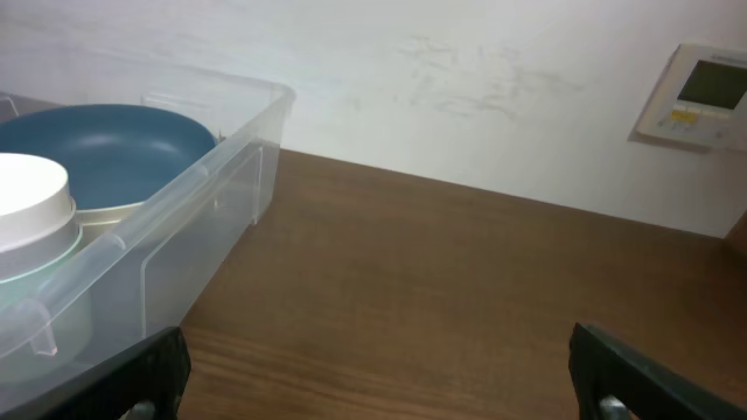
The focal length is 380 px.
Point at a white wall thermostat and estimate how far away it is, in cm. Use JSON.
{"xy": [696, 109], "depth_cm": 53.4}
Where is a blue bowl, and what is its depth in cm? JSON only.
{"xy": [125, 146], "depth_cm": 42.8}
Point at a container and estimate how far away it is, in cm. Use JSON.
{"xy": [141, 272], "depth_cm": 21.0}
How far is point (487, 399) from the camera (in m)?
0.284
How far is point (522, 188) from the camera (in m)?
0.624
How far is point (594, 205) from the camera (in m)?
0.625
